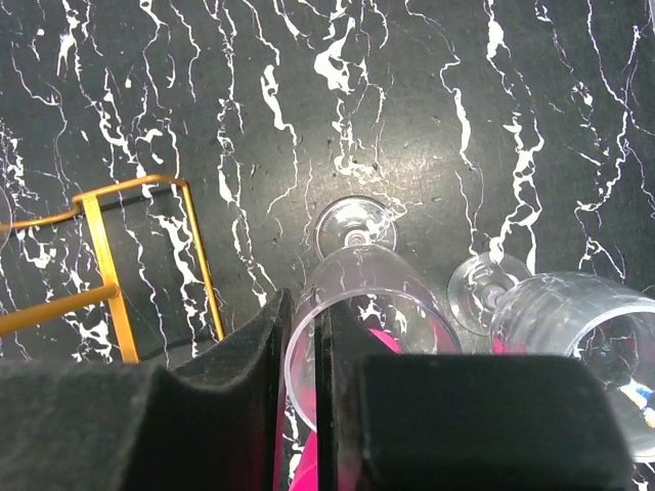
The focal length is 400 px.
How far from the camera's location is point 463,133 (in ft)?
1.021

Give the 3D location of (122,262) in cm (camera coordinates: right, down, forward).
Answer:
(-18.0, 1.1, 34.9)

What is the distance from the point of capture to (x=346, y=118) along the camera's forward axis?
1.049 feet

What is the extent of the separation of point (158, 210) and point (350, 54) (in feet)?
0.668

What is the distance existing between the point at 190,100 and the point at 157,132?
0.129 feet

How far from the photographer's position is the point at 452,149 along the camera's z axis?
31.3 centimetres

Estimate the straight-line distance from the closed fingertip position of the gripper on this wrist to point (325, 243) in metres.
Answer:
0.181

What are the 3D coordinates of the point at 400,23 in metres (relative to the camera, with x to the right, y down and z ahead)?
(0.056, -0.176, 0.310)

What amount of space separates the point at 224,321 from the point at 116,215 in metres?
0.132

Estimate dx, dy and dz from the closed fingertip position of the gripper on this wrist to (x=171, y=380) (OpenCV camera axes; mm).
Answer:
(-6, -5, -114)

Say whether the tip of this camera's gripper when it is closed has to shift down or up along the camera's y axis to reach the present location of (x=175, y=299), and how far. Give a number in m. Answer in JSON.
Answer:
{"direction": "down", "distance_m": 0.026}

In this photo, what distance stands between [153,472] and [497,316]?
201 mm

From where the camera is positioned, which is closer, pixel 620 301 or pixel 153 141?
pixel 620 301

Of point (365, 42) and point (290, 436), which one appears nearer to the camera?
point (365, 42)

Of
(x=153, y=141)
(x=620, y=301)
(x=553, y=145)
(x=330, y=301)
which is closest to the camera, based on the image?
(x=330, y=301)

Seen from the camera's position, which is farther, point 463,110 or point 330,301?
point 463,110

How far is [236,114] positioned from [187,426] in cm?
32.1

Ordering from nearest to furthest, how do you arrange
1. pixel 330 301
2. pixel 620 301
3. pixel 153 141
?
pixel 330 301 < pixel 620 301 < pixel 153 141

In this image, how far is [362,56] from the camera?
31.5 centimetres

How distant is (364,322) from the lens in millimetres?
323

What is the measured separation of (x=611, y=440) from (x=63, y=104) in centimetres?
42.4

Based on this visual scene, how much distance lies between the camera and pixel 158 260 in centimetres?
34.5

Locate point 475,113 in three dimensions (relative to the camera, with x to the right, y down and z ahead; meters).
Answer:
(0.114, -0.105, 0.309)

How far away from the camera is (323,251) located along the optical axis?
0.330 m

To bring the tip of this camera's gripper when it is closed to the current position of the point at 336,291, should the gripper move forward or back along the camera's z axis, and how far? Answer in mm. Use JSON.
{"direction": "back", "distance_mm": 22}

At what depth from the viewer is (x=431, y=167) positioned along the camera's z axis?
316mm

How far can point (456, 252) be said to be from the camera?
0.319m
